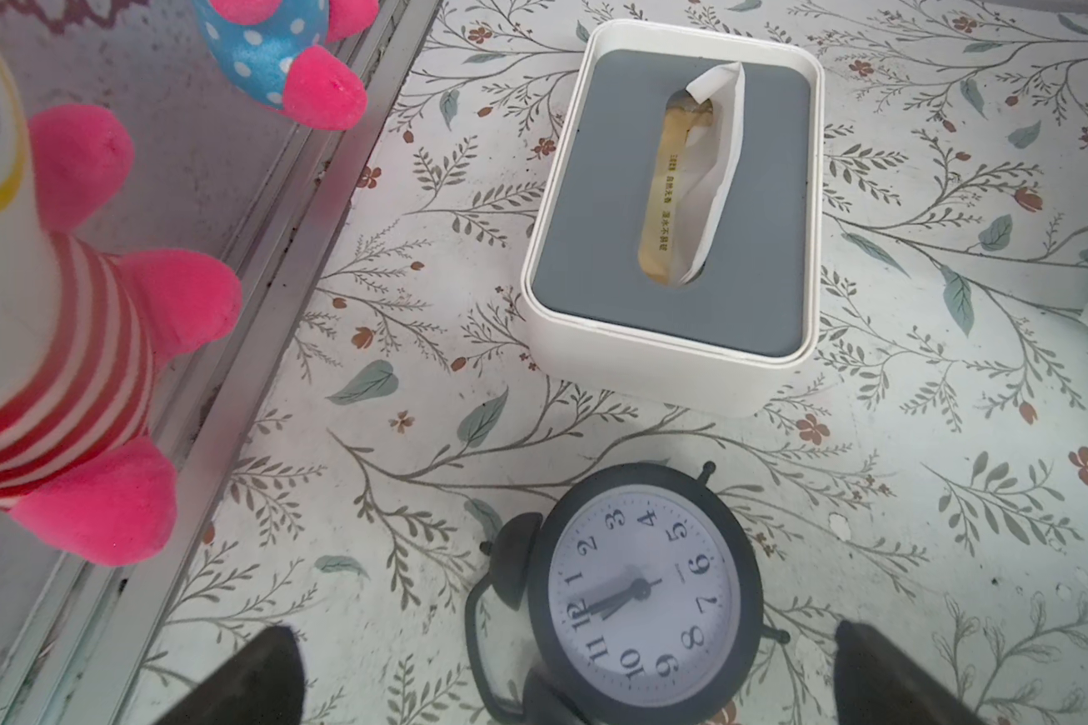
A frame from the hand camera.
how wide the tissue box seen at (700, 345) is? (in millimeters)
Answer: 119 mm.
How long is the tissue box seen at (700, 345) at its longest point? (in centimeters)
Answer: 18.2 cm.
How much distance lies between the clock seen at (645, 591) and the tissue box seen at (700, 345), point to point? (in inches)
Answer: 3.4 in.
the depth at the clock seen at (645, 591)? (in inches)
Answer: 7.8 in.
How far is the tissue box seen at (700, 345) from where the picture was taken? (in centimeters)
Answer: 21.5 cm.
